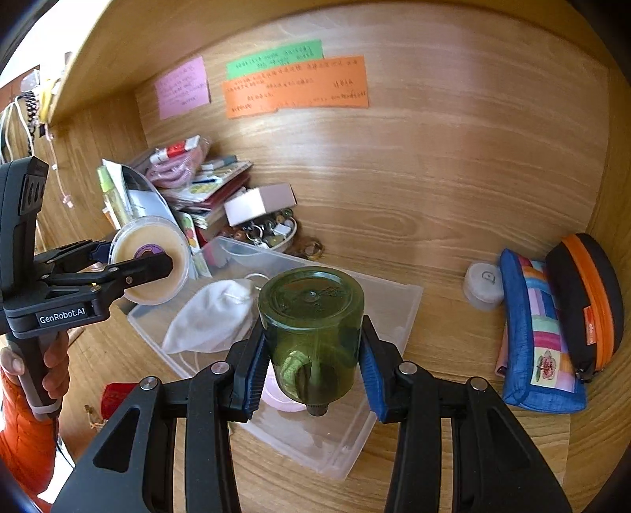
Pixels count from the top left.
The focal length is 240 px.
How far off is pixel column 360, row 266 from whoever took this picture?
34.9 centimetres.
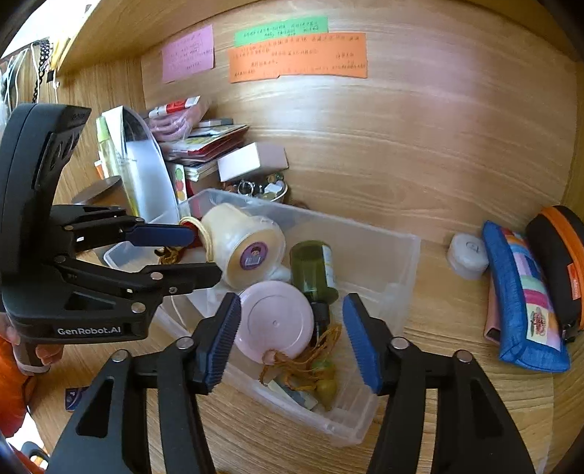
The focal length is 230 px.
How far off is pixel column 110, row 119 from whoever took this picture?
23.9 centimetres.
